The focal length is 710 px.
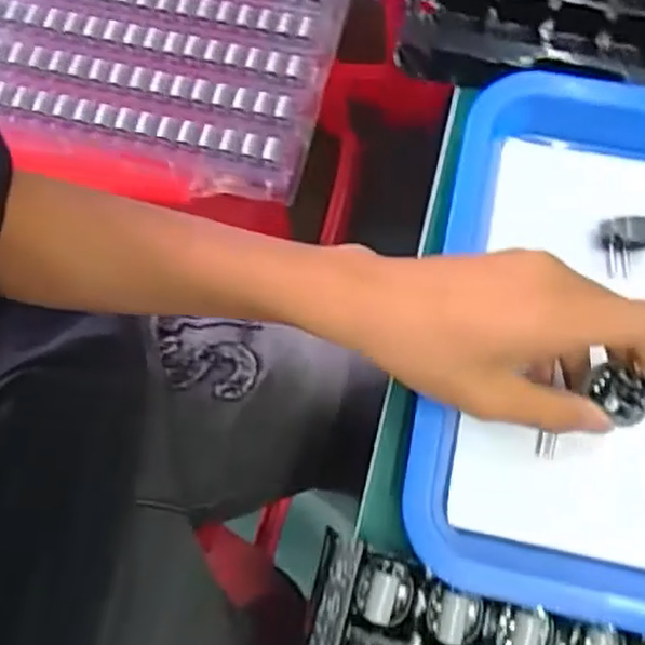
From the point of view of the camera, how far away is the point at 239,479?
557 mm

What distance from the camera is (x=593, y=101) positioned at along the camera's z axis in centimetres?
37.3

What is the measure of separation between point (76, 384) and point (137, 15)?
382 millimetres

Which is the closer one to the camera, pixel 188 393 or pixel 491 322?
pixel 491 322

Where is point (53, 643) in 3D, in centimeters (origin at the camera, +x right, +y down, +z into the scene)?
(-15.0, 17.8, 42.2)

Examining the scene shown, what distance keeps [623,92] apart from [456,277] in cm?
15.6

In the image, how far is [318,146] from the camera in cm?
122.3

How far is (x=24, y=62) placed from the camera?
0.659 meters

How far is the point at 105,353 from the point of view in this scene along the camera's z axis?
0.491 metres

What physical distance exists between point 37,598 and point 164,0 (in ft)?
1.720

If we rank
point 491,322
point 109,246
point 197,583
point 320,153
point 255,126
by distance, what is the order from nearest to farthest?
point 491,322 → point 109,246 → point 197,583 → point 255,126 → point 320,153

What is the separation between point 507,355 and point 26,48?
57.9cm

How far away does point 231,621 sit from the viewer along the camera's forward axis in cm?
50.3

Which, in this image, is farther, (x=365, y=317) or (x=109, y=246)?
(x=109, y=246)

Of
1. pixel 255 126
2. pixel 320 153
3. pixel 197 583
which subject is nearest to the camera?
pixel 197 583

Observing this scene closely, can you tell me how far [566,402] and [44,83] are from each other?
0.566m

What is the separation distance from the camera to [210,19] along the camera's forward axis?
0.662 metres

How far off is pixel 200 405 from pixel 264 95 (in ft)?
0.965

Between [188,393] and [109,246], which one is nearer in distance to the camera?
[109,246]

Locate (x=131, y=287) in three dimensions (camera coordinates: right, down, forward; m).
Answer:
(-0.096, -0.018, 0.364)

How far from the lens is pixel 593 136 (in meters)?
0.389

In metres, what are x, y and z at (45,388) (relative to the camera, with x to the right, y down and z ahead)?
(-0.175, 0.041, 0.465)

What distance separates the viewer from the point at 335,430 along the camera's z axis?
21.52 inches
